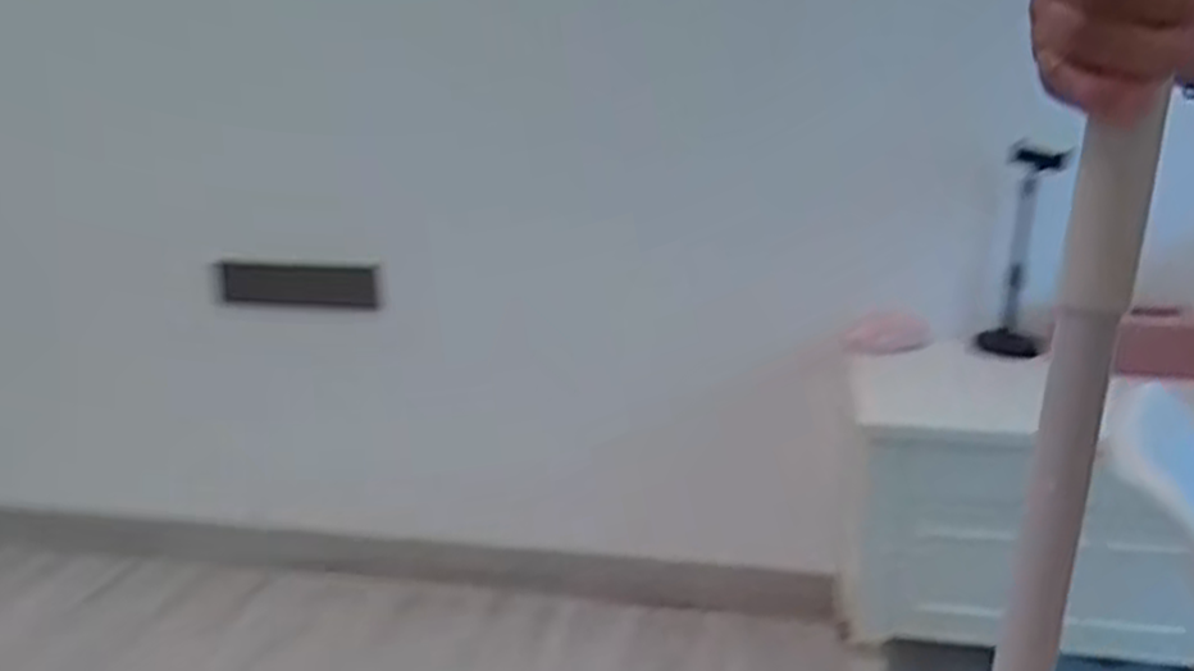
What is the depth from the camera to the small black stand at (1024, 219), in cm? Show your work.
Edge pixels: (1046, 150), (1005, 358)
Physical size parallel to the image plane: about 35.0 cm
Apparent size = sqrt((1046 - 1005)^2 + (358 - 150)^2) = 212 px
Focal length: about 960 px
Depth = focal length * physical size / apparent size = 960 * 35.0 / 212 = 158.5 cm
